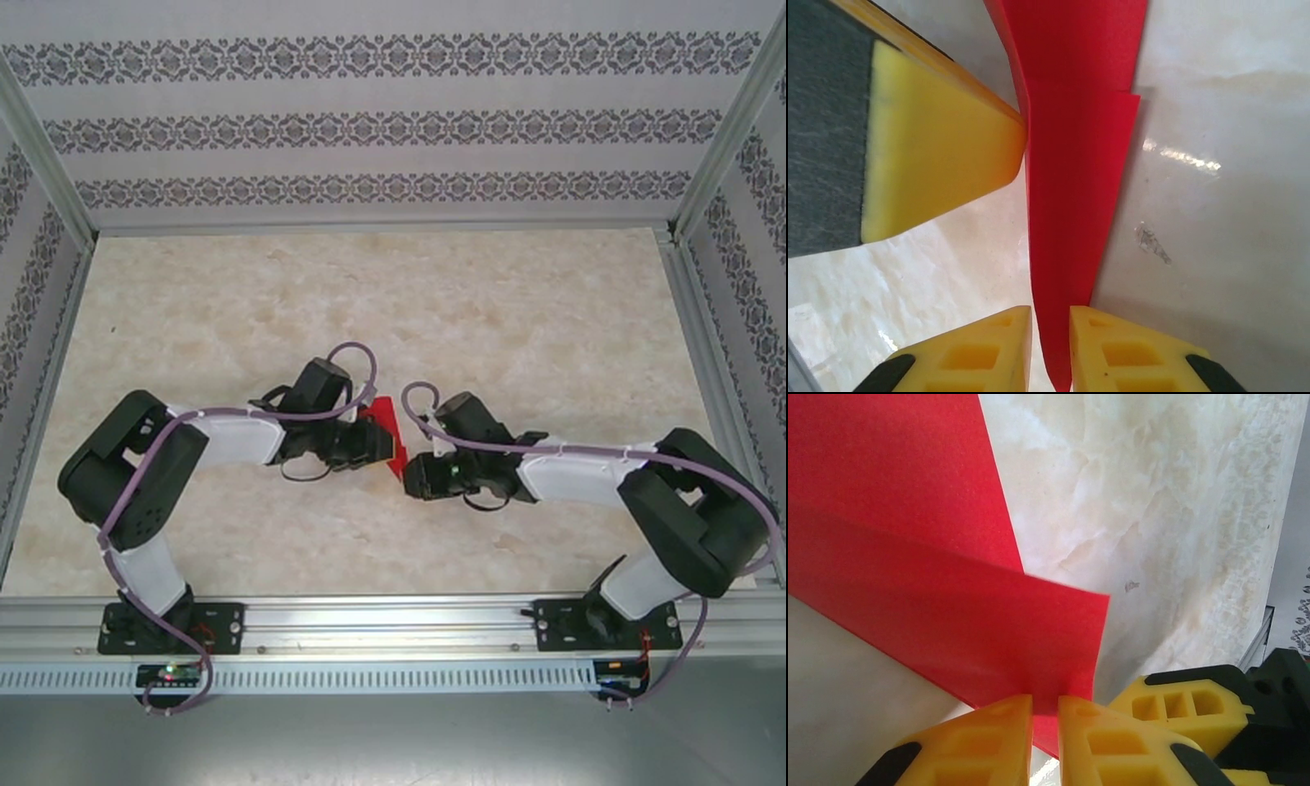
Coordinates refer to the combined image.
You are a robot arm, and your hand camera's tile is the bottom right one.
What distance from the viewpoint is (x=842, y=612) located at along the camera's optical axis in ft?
0.211

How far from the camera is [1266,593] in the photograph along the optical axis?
0.488 metres

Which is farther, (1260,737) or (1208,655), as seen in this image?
(1208,655)

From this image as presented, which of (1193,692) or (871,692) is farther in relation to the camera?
(1193,692)

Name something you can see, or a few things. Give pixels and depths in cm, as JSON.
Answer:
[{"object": "paper", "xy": [951, 599], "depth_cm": 7.1}]

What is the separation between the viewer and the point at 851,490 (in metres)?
0.062

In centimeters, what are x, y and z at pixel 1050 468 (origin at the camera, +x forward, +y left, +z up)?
(10.3, -0.2, 4.0)

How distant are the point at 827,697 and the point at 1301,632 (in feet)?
2.333

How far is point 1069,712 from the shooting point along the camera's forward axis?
0.077 metres

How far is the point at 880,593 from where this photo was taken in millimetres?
65

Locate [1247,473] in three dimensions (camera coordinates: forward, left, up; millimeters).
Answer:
(271, -174, 102)

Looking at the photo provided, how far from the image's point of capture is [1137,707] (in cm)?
12.0

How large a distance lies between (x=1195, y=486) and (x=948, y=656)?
0.595ft

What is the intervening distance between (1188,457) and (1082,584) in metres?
0.108

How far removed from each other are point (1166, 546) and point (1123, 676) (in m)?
0.077

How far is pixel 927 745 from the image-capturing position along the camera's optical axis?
6.3 centimetres

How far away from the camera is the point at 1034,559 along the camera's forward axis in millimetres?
107
